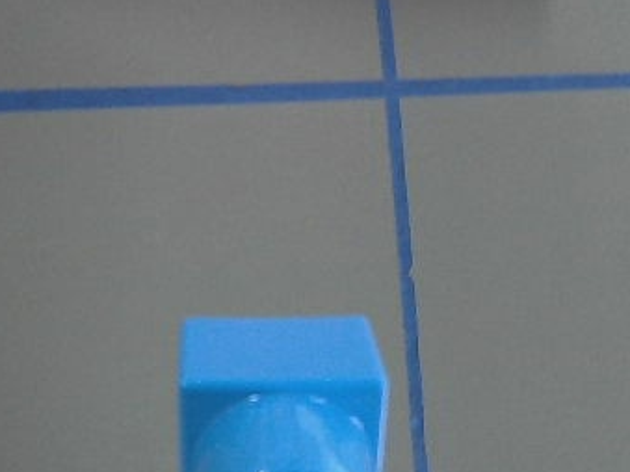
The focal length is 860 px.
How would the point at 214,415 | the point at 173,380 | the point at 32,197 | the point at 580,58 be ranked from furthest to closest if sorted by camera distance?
the point at 580,58 > the point at 173,380 > the point at 32,197 > the point at 214,415

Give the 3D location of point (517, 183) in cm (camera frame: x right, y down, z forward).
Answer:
(12.2, -3.2, 54.2)

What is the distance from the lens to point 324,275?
469mm

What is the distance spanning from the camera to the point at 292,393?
133mm

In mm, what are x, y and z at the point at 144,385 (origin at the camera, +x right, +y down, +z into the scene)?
(-83, 73, 414)

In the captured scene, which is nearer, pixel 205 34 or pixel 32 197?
pixel 32 197

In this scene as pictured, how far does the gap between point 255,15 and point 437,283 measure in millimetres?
184

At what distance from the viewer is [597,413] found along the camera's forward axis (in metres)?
0.573

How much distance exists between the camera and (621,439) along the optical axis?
585 mm

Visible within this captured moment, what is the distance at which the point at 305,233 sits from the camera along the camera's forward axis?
1.520 ft

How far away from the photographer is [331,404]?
0.442 feet

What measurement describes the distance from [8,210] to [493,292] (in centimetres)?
29.0

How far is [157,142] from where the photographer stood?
0.420 metres

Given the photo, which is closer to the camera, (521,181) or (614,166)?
(521,181)

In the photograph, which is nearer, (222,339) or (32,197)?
(222,339)

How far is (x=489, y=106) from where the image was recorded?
0.531m

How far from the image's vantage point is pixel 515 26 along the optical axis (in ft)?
1.780

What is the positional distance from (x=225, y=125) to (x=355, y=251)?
102 millimetres

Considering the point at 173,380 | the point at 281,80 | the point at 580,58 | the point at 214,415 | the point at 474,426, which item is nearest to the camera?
the point at 214,415

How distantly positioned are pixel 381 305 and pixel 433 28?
163 mm

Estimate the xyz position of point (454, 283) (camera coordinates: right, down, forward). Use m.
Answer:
(0.080, 0.027, 0.515)

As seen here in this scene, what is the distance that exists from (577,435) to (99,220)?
0.336 meters

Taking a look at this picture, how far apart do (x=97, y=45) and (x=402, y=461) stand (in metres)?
0.280
